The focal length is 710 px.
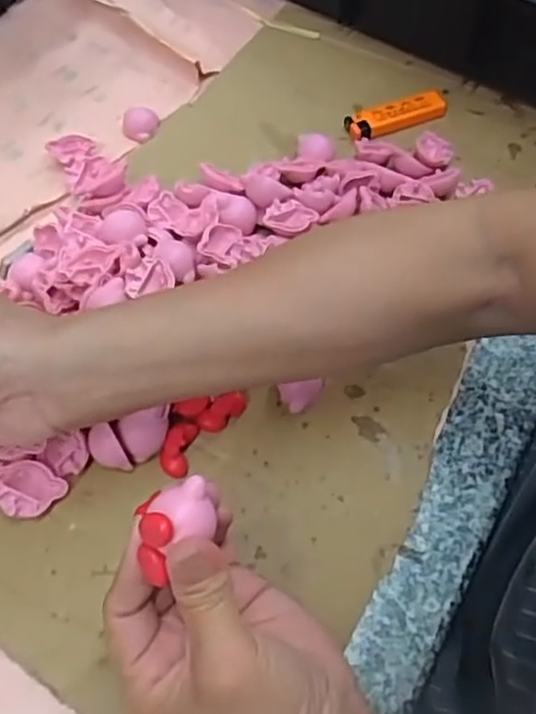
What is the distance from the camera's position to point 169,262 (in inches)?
17.07

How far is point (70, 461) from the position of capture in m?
0.40

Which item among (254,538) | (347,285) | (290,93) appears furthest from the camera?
(290,93)

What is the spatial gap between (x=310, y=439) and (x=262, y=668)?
0.494ft

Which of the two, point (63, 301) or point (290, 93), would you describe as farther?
point (290, 93)

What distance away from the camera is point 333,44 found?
0.61m

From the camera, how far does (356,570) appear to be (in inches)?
15.03

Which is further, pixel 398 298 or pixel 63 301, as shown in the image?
pixel 63 301

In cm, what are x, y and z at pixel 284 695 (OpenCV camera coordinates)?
(0.7, 12.8, 29.0)

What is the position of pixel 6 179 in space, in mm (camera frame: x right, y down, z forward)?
(-198, -135, 531)

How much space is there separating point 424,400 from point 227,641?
19.9 cm

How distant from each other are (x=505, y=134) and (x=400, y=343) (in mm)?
291

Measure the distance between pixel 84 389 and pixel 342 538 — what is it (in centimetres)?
16.1

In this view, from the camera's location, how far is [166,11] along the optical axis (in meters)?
0.62

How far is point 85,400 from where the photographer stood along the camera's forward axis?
332 mm

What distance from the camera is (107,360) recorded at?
1.073 feet

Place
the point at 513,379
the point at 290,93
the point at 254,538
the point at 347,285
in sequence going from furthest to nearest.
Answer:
the point at 290,93 → the point at 513,379 → the point at 254,538 → the point at 347,285

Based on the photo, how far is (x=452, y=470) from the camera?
411 mm

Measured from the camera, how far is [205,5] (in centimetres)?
63.7

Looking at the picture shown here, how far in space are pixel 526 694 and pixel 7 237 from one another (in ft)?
1.38

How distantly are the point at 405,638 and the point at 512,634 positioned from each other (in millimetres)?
75

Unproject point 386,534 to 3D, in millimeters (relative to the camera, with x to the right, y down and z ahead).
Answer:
(64, 93, 393)

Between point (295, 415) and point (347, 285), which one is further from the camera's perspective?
point (295, 415)
